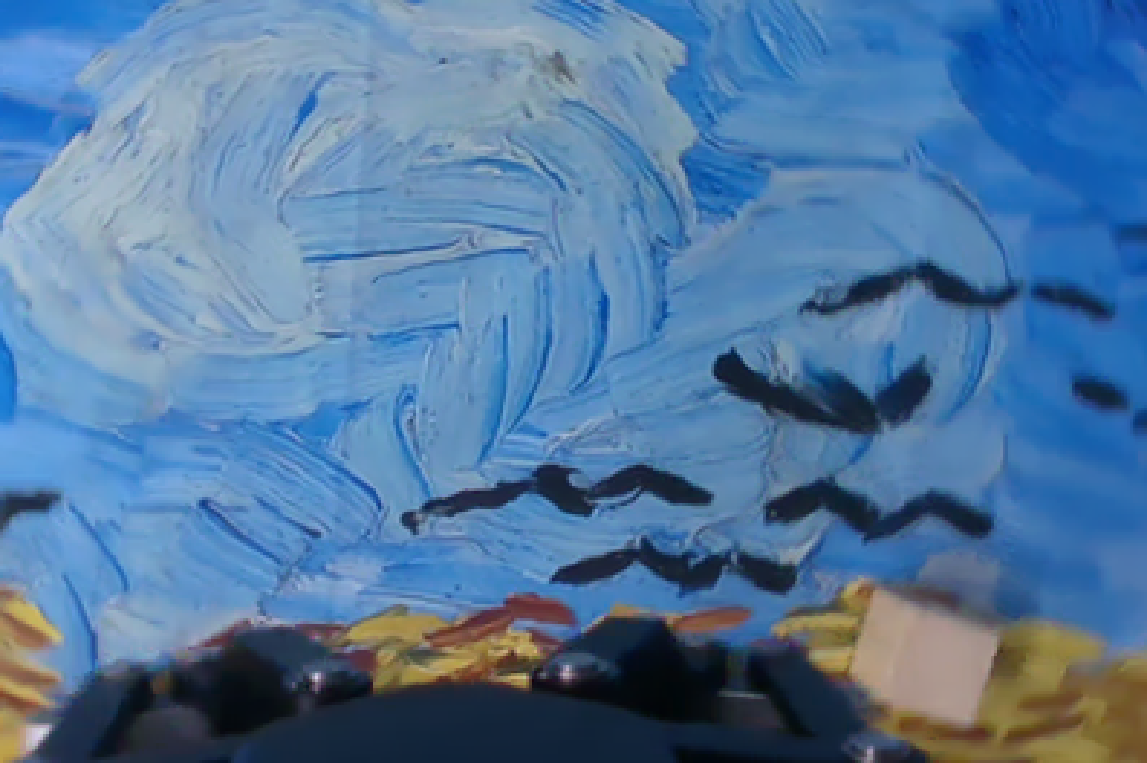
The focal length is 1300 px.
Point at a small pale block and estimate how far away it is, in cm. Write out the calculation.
Position in the image: (923, 640)
Edge pixels: (908, 713), (939, 602)
Size in pixels = √((939 - 908)² + (713 - 602)²) = 115 px
True size ≈ 3.5 cm
Depth = focal length × true size / size in pixels = 1300 × 3.5 / 115 = 39.6 cm
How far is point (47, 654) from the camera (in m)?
0.42
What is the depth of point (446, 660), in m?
0.43
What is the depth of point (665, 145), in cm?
43.0
